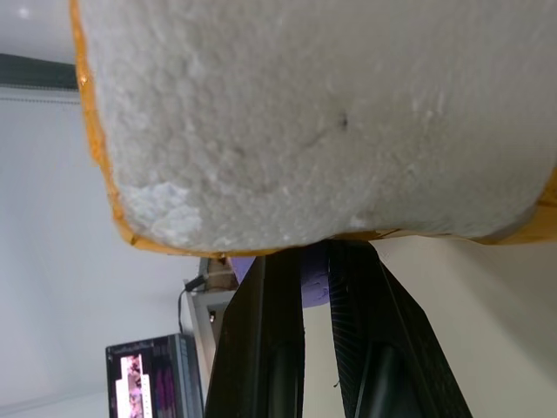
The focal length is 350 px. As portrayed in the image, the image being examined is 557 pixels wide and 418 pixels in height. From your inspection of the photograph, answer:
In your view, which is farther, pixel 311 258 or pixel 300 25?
pixel 311 258

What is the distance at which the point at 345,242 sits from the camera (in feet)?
0.25

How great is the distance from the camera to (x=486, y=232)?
0.07 meters

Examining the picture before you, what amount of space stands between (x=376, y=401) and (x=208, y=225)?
1.81 inches

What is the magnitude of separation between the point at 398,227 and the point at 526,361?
0.193 ft

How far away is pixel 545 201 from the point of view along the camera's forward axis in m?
0.06

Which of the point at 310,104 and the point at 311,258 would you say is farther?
the point at 311,258

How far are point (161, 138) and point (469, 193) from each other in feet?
0.17

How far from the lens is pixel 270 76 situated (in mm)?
53

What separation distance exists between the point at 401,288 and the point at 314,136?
0.04 meters

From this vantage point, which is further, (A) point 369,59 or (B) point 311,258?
(B) point 311,258

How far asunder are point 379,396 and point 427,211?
0.04m

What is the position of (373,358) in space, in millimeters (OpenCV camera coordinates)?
(18, 27, 62)

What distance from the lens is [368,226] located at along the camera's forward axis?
64 mm

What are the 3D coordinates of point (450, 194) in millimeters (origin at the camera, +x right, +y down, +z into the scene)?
(30, -3, 60)

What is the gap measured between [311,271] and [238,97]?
0.05 m

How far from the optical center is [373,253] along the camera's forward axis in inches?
2.90

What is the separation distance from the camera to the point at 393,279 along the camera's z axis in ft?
0.23

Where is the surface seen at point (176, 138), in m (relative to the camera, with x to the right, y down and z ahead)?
(-0.016, -0.011, 0.055)

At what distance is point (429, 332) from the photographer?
6.3 cm

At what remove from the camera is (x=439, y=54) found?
2.22 inches
